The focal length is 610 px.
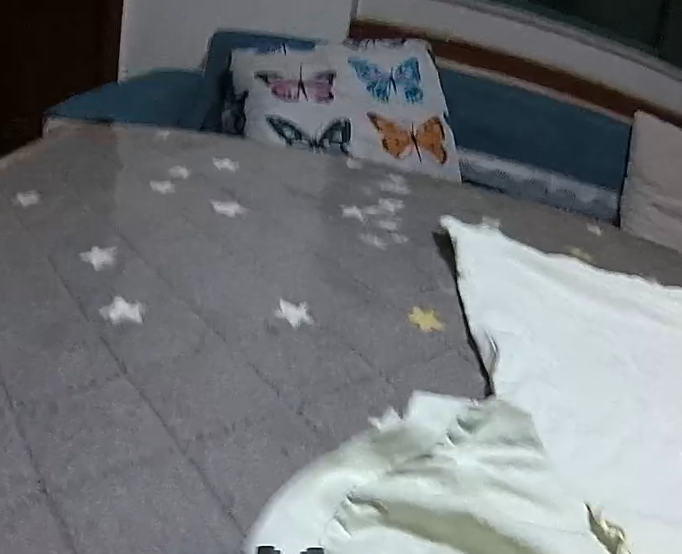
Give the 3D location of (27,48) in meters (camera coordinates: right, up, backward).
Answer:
(-1.187, 0.971, -2.074)

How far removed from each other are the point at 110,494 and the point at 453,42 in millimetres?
2232

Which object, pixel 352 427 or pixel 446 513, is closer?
pixel 446 513

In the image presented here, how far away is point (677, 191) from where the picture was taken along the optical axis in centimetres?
175.1

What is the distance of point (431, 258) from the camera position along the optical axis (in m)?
0.44

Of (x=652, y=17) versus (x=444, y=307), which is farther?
(x=652, y=17)

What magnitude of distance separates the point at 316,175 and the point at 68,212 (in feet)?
0.80

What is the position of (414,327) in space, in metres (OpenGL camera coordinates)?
(0.042, -0.028, -0.346)

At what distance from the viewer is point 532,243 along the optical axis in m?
0.53

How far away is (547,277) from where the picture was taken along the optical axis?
44.3 centimetres

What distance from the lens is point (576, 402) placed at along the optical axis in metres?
0.31

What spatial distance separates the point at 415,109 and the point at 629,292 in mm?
1320

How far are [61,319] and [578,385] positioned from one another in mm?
283

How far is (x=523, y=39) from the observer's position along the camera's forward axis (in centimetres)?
236.1

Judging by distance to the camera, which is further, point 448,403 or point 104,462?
point 448,403

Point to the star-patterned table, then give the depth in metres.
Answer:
[57,362], 0.258 metres

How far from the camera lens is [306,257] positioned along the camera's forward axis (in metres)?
0.40

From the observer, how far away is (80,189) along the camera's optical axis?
1.526ft
